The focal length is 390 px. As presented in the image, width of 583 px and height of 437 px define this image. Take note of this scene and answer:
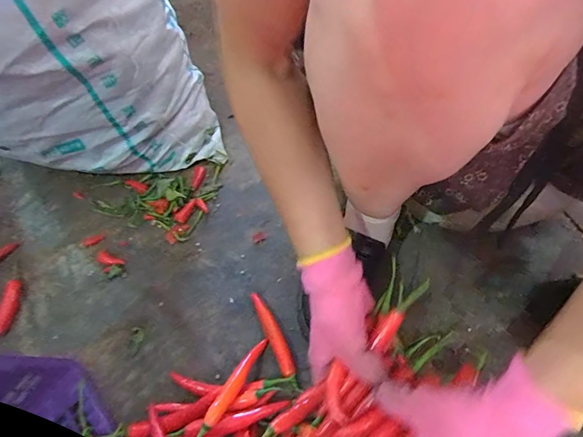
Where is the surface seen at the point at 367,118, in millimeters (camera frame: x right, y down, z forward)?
(44, -58, 225)

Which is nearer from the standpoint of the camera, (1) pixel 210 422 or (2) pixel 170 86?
(1) pixel 210 422

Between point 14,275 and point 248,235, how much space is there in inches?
13.95

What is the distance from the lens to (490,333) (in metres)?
0.484

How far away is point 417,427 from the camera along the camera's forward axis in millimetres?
316

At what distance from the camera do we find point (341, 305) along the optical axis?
0.366 meters

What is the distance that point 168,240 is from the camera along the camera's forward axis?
1.982 ft

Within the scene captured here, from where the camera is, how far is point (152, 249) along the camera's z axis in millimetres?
602

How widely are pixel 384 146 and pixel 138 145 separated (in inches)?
18.68

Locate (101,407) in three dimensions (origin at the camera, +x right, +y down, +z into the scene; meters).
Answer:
(-0.226, 0.225, 0.478)

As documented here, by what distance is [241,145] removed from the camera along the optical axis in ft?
2.252

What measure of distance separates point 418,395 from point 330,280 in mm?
121

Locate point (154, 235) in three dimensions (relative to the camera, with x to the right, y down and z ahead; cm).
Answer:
(-20.9, 2.7, 61.1)

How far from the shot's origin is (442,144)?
240 mm

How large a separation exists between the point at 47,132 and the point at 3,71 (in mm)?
115

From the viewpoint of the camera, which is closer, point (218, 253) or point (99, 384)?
point (99, 384)

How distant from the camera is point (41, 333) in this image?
21.45 inches

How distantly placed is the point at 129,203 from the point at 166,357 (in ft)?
0.862

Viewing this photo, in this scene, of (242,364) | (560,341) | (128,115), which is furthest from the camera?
(128,115)

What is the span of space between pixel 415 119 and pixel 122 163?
54.3 cm

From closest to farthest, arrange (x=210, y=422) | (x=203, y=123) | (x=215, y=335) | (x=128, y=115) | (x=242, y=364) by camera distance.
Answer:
(x=210, y=422) → (x=242, y=364) → (x=215, y=335) → (x=128, y=115) → (x=203, y=123)

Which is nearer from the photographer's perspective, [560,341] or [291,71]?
[560,341]

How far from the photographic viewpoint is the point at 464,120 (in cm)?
20.7
